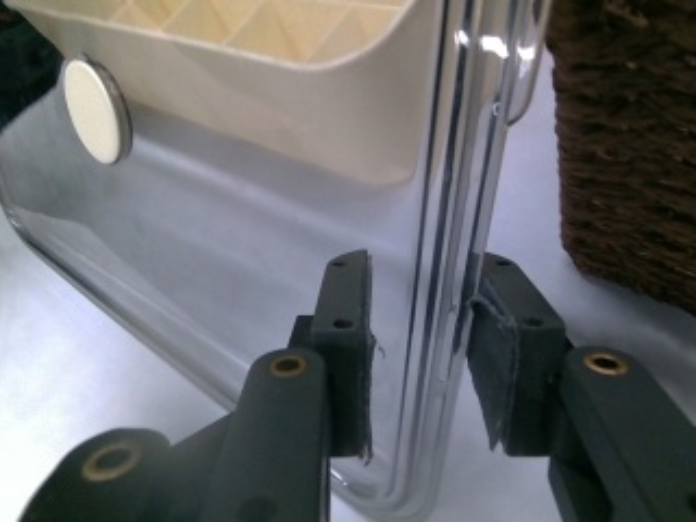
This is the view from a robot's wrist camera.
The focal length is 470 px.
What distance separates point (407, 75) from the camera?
16.8 cm
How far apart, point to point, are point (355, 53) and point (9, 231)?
27.3 cm
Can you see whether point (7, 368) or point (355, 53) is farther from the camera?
point (7, 368)
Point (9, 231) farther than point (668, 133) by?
21.4 cm
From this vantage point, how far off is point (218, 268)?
23.9 cm
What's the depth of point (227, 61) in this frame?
18.9 cm
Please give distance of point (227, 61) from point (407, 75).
7.3 cm
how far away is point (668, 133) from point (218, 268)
19.7 cm
